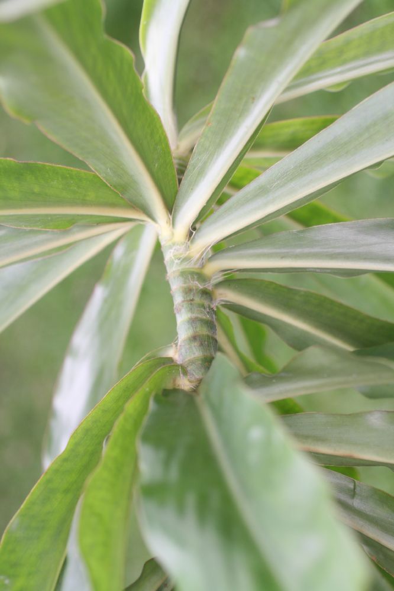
nearer of the stem segment and the spot at pixel (289, 19): The spot at pixel (289, 19).
distance to the leaf at (99, 337) minus distance to the spot at pixel (292, 421): 3 inches.
the spot at pixel (121, 328) z-depth: 14 inches.
distance from the leaf at (99, 337) to the stem segment at (191, 314): 4 inches.
range the spot at pixel (292, 421) to the spot at pixel (299, 162): 4 inches.
